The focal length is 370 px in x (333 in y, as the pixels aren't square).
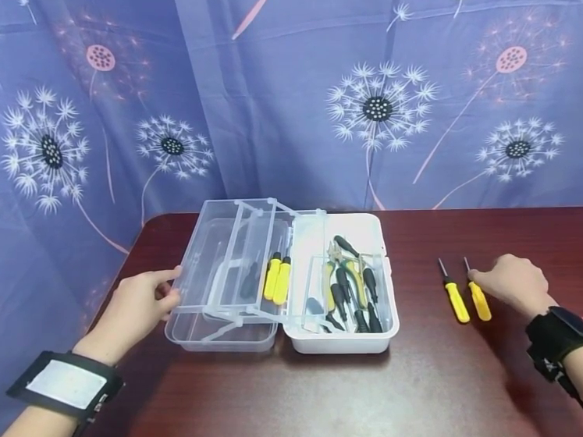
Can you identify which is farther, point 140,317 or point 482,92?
point 482,92

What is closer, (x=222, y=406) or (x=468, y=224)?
(x=222, y=406)

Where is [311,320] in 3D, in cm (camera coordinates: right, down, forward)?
(3.1, 17.6, 58.2)

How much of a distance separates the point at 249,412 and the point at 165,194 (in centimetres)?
48.0

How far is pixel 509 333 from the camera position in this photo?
1.755 feet

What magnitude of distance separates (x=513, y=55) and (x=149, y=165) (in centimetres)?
64.2

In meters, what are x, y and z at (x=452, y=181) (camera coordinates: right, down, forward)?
(0.309, -0.079, 0.700)

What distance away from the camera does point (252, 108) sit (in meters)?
0.595

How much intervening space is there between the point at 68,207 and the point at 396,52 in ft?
1.699

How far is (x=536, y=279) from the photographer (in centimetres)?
47.8

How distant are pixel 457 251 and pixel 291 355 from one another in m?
0.360

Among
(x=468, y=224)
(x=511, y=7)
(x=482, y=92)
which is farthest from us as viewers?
(x=468, y=224)

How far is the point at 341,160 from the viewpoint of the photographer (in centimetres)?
68.1

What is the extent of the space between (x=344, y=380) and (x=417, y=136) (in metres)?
0.446

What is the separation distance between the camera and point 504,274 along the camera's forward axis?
1.607 ft

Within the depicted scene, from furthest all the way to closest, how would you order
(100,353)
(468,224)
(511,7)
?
1. (468,224)
2. (511,7)
3. (100,353)

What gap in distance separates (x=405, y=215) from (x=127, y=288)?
0.560 m

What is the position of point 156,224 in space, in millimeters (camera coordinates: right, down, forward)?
(-277, 12, 785)

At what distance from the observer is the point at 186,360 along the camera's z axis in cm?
55.8

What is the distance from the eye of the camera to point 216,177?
72.8 cm

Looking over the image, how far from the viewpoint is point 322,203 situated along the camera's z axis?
29.79 inches

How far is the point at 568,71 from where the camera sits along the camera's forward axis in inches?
20.91
